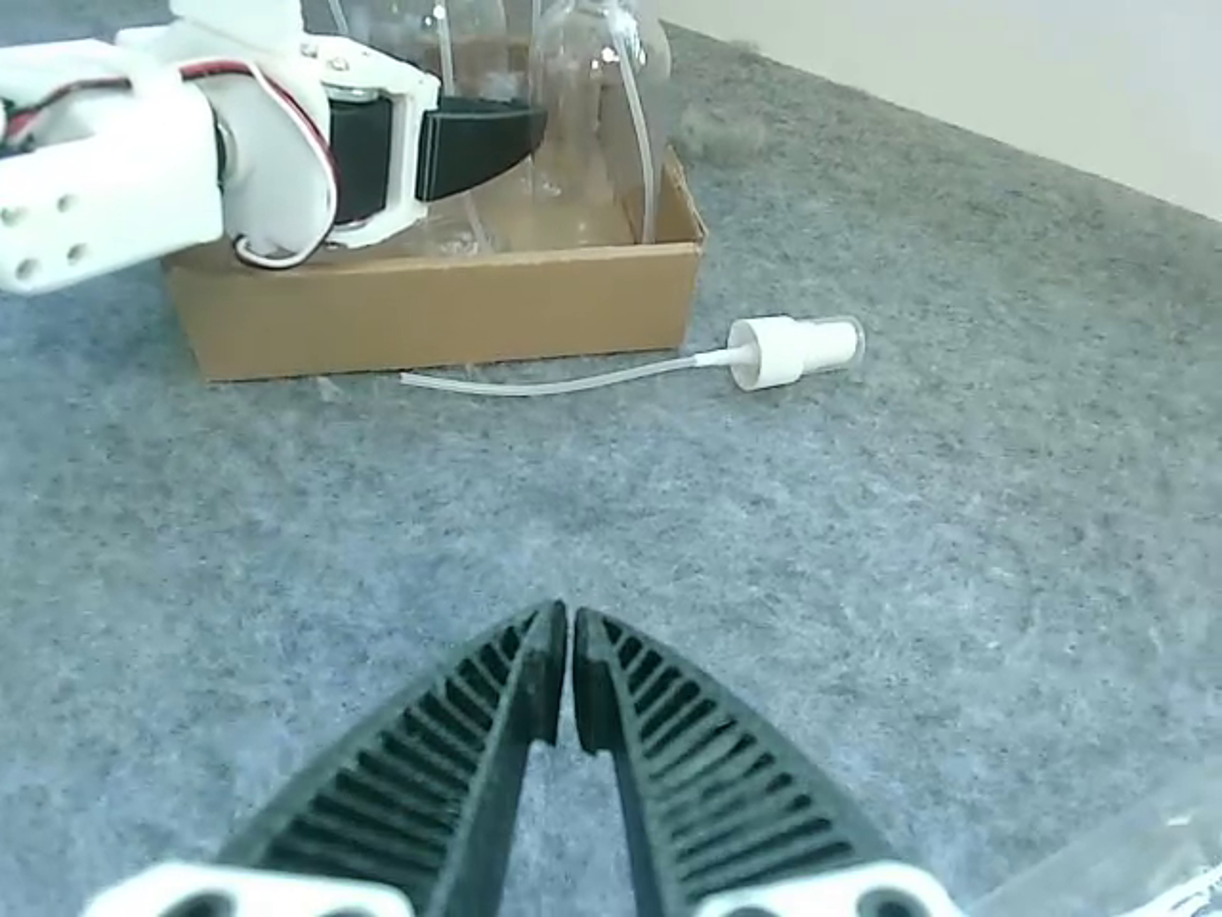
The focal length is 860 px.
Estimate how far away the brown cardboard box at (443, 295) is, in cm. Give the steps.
True size ~ 15.2 cm
Opposite edges: (192, 344), (704, 246)
Apparent size = sqrt((704 - 192)**2 + (344 - 246)**2) = 521 px
Distance from the camera = focal length * true size / apparent size = 860 * 15.2 / 521 = 25.1 cm
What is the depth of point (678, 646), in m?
0.218
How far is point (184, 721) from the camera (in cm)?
19.5
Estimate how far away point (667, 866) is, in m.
0.082
